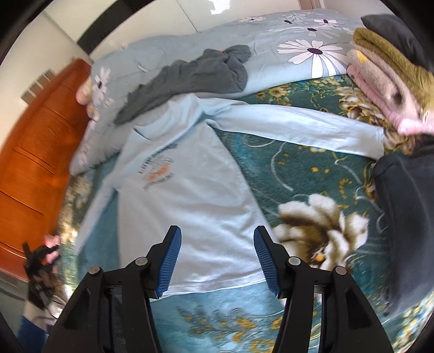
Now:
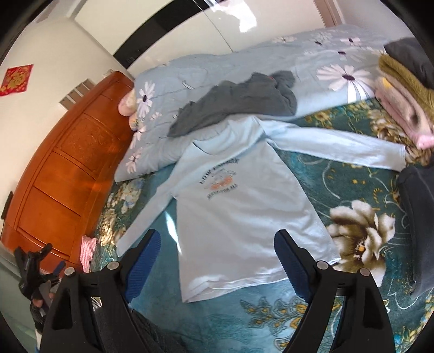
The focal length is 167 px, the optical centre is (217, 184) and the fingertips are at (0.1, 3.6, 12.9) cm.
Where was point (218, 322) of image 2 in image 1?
[160, 327]
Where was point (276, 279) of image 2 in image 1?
[211, 288]
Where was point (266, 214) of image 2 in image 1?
[199, 210]
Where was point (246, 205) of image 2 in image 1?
[180, 199]
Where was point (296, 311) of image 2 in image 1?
[237, 325]
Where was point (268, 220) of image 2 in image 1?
[201, 216]
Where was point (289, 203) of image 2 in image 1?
[227, 196]
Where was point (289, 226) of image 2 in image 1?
[225, 226]
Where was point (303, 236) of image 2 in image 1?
[242, 239]
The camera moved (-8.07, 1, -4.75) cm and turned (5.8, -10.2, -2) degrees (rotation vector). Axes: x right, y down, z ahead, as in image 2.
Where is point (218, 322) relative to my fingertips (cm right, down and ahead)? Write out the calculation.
In image 1: (160, 327)
Lens distortion: too large to triangulate
Depth ≈ 24.5 cm
Right of the camera ≈ 0.1 cm
Down from the camera ≈ 27.3 cm
From the fingertips = (right, down, depth) - fingertips = (0.1, 27.3, 24.5) - (0.1, 3.6, 12.9) = (0.0, 23.7, 11.6) cm
Would the fingertips close on that exact spot? no
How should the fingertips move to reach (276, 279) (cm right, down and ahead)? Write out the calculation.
In image 1: (211, 288)
Lens distortion: too large to triangulate
Depth ≈ 23.9 cm
Right of the camera ≈ 10.1 cm
Down from the camera ≈ 16.3 cm
From the fingertips = (right, down, depth) - fingertips = (10.1, 16.3, 23.9) - (0.1, 3.6, 12.9) = (10.0, 12.7, 11.0) cm
Would the fingertips close on that exact spot? no
